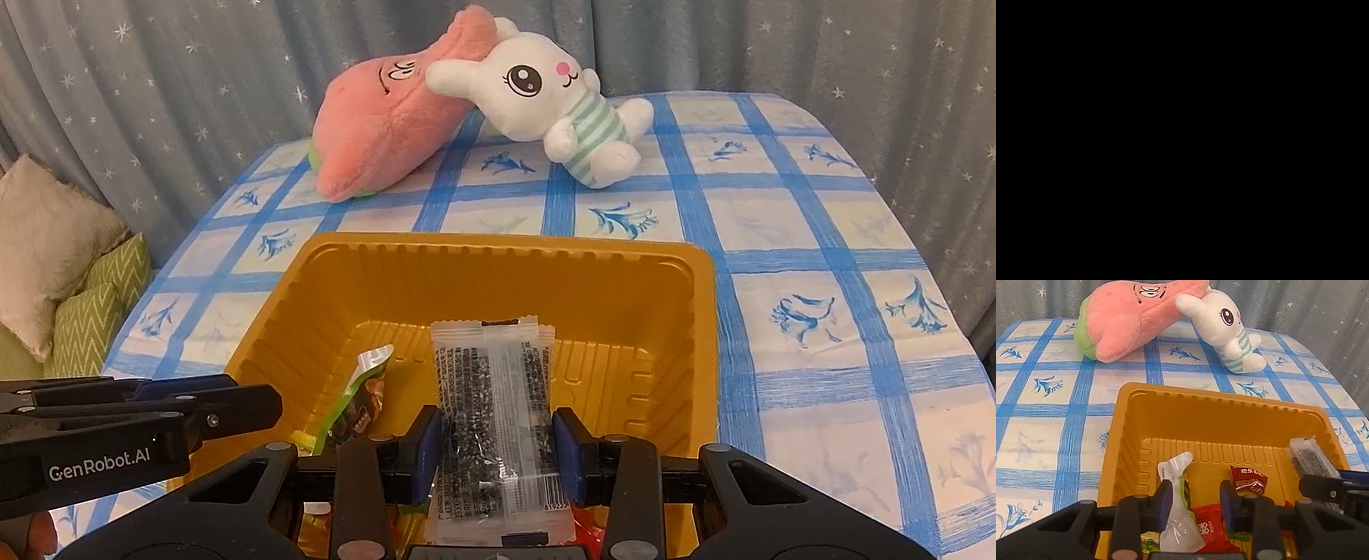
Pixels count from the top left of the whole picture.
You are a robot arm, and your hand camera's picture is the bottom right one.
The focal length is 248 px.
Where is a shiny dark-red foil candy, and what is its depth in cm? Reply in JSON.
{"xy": [1249, 481], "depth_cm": 27.2}
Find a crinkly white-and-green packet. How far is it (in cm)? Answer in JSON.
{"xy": [1179, 507], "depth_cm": 22.6}
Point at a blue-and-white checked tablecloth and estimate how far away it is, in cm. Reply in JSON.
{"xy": [1022, 428], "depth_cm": 27.4}
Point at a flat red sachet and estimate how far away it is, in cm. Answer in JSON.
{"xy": [1209, 529], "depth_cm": 22.0}
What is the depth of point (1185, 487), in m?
0.247
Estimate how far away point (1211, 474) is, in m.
0.294
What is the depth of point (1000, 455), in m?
0.237
